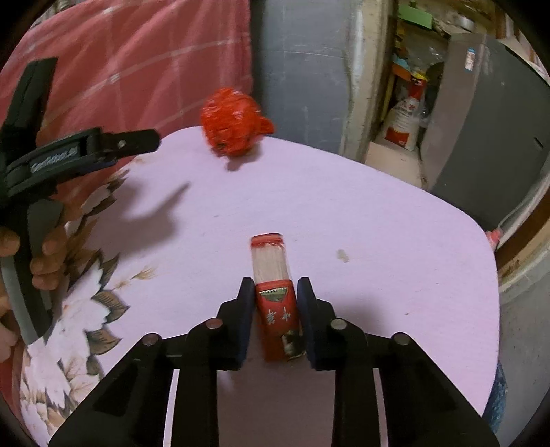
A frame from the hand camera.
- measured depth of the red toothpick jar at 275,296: 10.9 centimetres
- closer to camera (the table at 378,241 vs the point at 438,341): the point at 438,341
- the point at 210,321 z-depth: 7.7 centimetres
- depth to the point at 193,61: 23.5 centimetres
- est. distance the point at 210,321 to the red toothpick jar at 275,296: 4.2 centimetres
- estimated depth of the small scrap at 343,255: 13.7 centimetres
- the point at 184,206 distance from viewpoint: 17.1 centimetres
